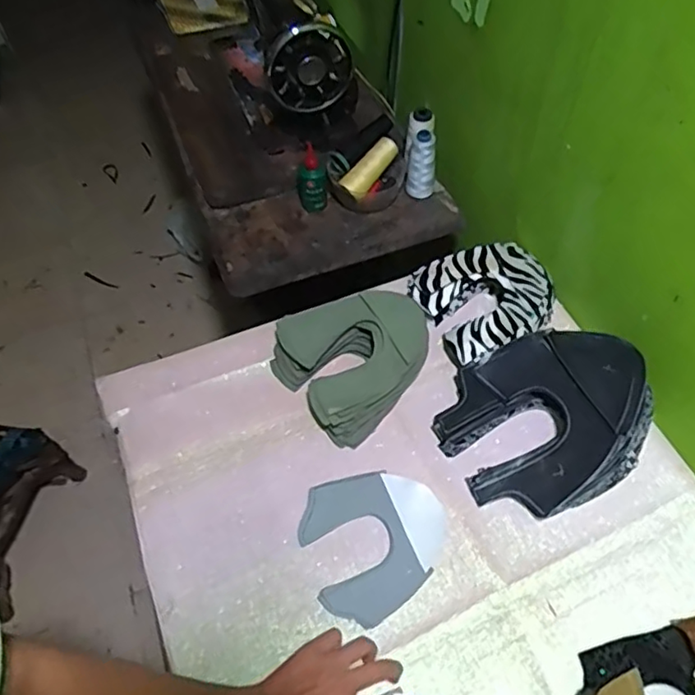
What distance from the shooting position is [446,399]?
769mm

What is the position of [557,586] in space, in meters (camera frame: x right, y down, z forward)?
(0.222, 0.251, 0.633)

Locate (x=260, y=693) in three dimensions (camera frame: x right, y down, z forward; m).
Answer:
(-0.072, 0.292, 0.531)

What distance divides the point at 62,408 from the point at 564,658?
1557 millimetres

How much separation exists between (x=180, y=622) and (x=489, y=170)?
751 mm

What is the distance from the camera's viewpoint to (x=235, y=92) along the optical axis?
119.9 centimetres

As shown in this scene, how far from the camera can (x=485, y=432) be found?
73.3 centimetres

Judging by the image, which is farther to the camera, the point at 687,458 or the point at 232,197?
the point at 232,197

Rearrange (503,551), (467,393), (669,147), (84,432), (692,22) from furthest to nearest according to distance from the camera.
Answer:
1. (84,432)
2. (467,393)
3. (503,551)
4. (669,147)
5. (692,22)

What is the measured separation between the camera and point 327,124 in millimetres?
1052

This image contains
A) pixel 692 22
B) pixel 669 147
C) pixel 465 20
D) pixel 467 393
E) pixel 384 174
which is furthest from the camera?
pixel 384 174

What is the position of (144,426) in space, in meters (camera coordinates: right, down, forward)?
(-0.247, 0.096, 0.761)

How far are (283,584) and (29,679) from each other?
0.991ft

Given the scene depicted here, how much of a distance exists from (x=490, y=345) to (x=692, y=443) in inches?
10.16

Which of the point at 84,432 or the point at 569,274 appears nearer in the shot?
the point at 569,274

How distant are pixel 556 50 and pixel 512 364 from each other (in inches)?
15.23

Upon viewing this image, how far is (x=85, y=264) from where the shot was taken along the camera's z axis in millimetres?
2070

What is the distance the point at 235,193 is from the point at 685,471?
76.1 cm

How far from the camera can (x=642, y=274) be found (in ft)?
2.20

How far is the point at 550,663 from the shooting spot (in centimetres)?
59.1

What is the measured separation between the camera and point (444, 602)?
62.9cm

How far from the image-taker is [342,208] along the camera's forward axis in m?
0.98

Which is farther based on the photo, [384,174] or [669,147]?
[384,174]
